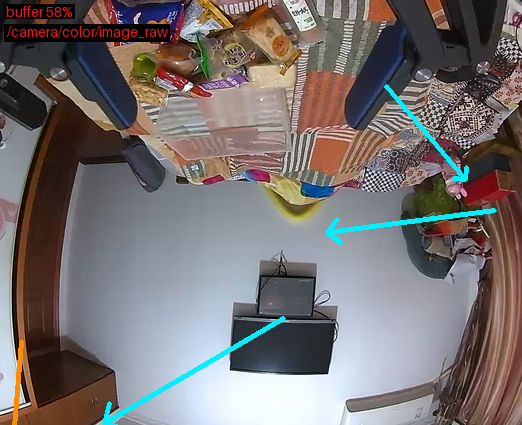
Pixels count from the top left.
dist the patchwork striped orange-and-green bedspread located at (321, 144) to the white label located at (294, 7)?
roughly 57.9 centimetres
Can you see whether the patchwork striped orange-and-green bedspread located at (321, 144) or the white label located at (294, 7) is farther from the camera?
the patchwork striped orange-and-green bedspread
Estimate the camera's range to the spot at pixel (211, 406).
roughly 154.7 centimetres
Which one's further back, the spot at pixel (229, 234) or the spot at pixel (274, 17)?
the spot at pixel (229, 234)
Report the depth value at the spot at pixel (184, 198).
roughly 191.9 centimetres
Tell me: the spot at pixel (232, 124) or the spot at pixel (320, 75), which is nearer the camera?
the spot at pixel (320, 75)
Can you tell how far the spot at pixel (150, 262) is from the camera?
roughly 181.8 centimetres
